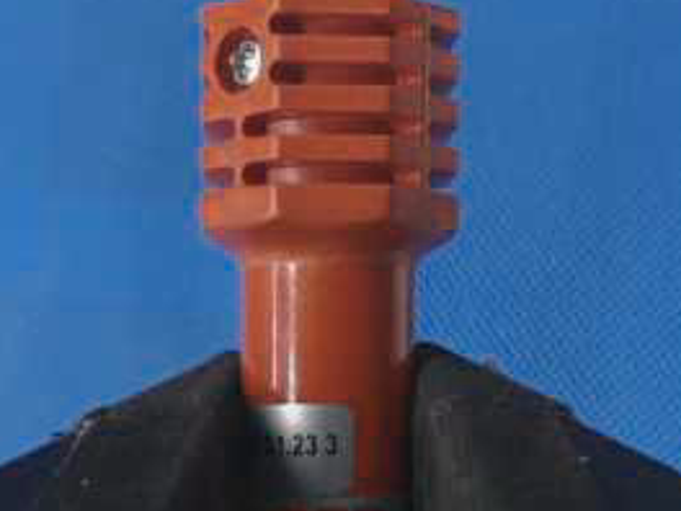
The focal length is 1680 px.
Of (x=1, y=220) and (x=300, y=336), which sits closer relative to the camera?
(x=300, y=336)

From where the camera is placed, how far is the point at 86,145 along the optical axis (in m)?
0.279

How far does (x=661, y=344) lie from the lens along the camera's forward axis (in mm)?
258

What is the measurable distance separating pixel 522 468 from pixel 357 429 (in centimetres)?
4.1

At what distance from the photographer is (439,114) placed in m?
0.156

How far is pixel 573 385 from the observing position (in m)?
0.259

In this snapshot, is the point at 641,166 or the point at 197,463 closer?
the point at 197,463

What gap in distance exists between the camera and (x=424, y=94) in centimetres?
15.5

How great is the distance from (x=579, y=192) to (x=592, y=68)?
2.0cm

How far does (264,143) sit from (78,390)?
0.428 ft

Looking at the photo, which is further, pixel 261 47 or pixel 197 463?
pixel 261 47

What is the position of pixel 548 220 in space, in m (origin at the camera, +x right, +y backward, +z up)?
(0.033, -0.264, 0.005)

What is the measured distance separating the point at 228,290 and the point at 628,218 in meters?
0.064

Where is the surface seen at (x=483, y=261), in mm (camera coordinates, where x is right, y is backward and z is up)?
(23, -265, -1)

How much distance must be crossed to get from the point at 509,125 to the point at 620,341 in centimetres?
3.9

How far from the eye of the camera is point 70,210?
10.92 inches

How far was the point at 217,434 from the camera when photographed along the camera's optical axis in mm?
134

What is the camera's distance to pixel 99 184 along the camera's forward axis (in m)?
0.277

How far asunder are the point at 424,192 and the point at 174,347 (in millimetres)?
124

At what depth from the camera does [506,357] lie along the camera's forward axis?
0.262m

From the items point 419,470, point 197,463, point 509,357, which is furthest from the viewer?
point 509,357

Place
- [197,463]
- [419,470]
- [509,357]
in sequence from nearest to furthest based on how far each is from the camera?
[197,463] < [419,470] < [509,357]

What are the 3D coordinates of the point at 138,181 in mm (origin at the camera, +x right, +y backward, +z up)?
(-33, -276, 12)
